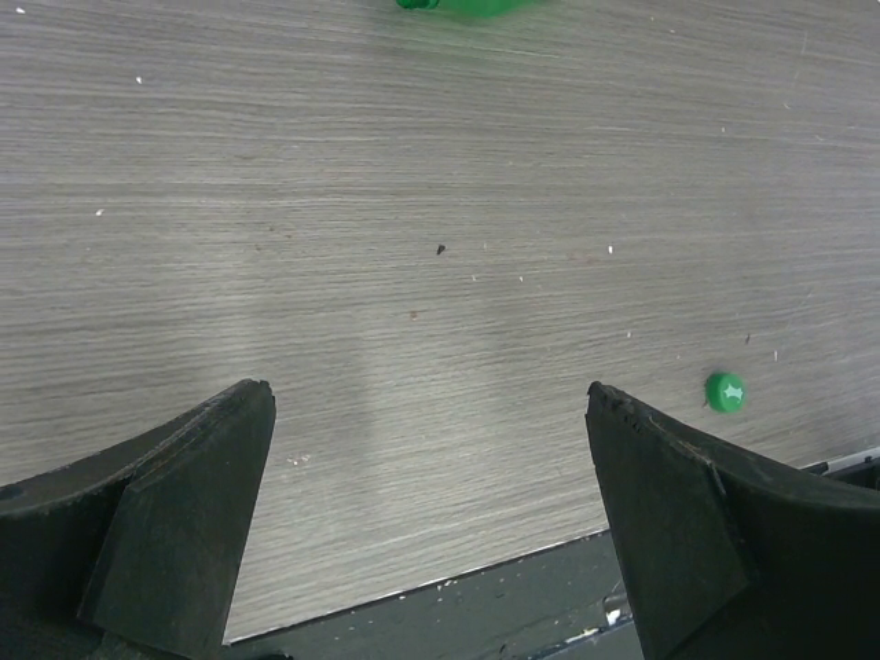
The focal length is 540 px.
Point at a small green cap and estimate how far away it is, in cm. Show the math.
Position in the image: (725, 388)
Edges: (706, 392), (744, 392)
Apparent span = 744 − 706 = 38 px
Physical span ≈ 2.9 cm
Depth = focal length × physical span / apparent span = 540 × 2.9 / 38 = 41.2 cm
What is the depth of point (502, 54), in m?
0.36
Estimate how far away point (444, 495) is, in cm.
31.5
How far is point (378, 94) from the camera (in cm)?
32.5
